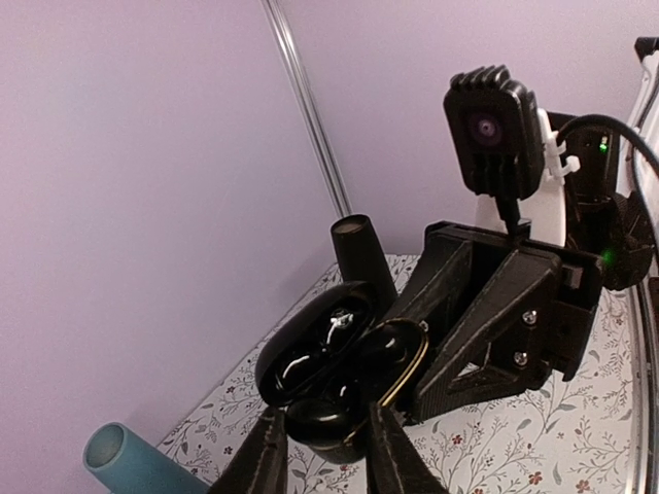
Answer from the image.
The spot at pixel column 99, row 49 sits 44.4 centimeters from the camera.
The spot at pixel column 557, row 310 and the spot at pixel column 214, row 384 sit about 66.0 centimeters from each other.
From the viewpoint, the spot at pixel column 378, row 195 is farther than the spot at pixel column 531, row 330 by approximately 75.8 centimeters.
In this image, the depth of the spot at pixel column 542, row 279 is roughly 12.1 centimeters.
